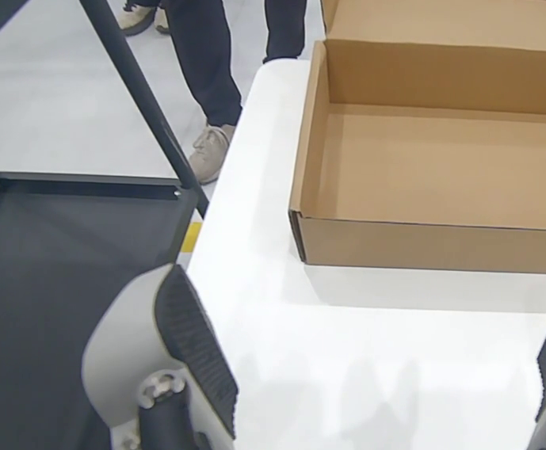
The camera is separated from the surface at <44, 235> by 65.7 centimeters.
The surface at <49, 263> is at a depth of 62.2 centimeters.
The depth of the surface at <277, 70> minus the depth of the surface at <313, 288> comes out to 16.3 centimeters.
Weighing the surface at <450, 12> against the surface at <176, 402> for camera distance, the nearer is the surface at <176, 402>.
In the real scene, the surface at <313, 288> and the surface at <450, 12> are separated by 35.9 centimeters, point to point.
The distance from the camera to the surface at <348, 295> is 28.3 centimeters.
